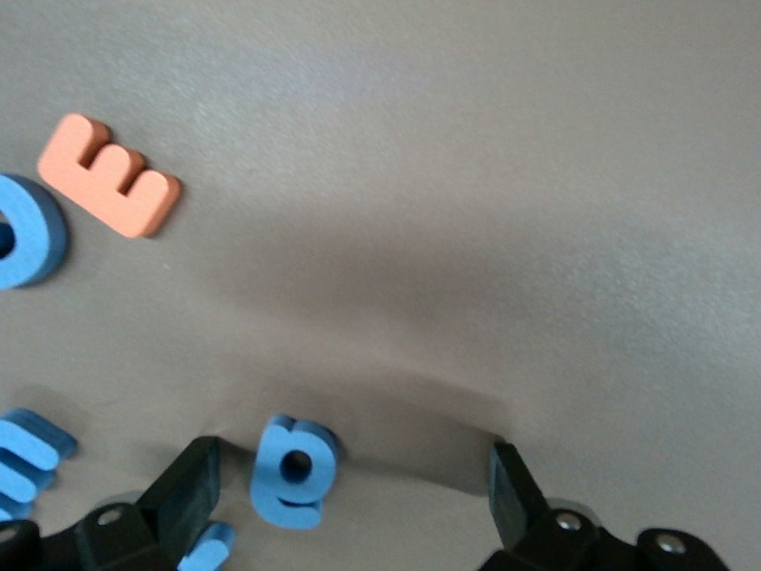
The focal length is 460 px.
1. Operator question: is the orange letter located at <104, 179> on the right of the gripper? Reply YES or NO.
NO
